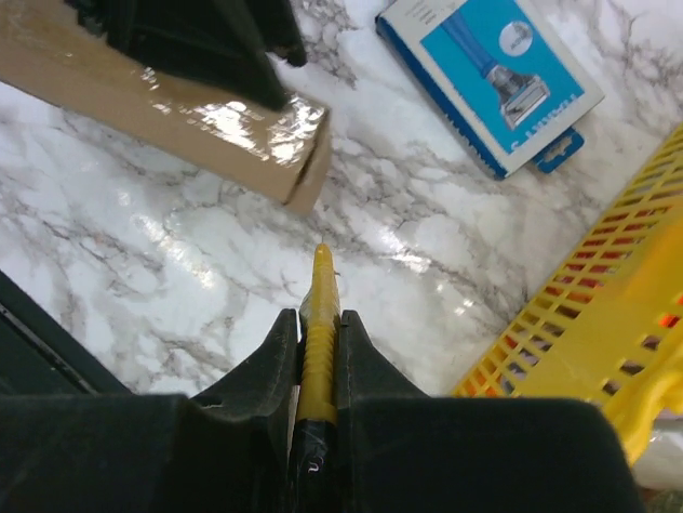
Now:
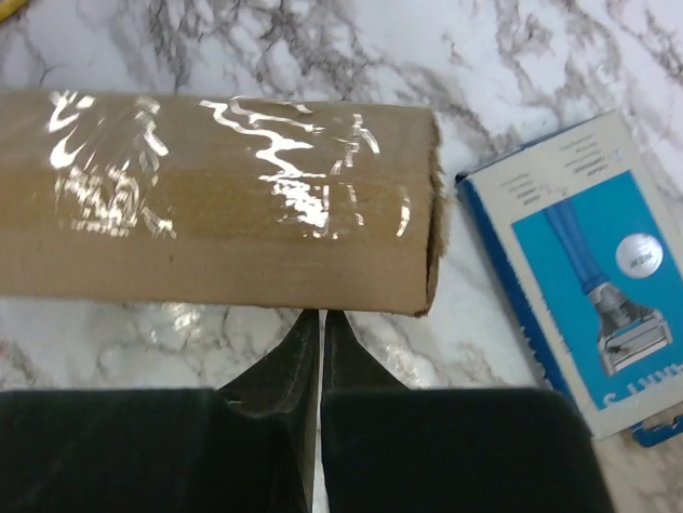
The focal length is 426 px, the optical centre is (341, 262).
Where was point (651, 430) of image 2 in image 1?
[550, 161]
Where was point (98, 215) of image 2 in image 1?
hidden
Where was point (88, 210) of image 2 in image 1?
hidden
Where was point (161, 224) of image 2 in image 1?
hidden
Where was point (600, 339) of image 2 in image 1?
[501, 106]
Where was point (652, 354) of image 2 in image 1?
[538, 107]
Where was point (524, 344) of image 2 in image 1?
[451, 127]
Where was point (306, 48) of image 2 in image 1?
out of view
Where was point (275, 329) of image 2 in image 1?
hidden
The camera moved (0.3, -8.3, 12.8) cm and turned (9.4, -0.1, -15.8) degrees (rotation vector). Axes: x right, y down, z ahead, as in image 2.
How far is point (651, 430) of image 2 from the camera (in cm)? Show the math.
In image 1: (550, 161)
Lens distortion: small
Without the rotation = (550, 161) rotated by (-9.4, 0.1, 15.8) degrees = (558, 291)
Shift in y = 291 − 430 = -139 px
Pixels from centre = 291 − 262 = 29 px
Depth = (focal length × move down − pixels from centre × move ahead) / shift = (426 × (-8.3) − 29 × 12.8) / (-139) = (-3535.8 − 371.2) / (-139) = -3907 / (-139) = 28.1 cm
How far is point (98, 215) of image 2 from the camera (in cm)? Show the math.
In image 1: hidden, so can't triangulate
Depth ≈ 13.8 cm
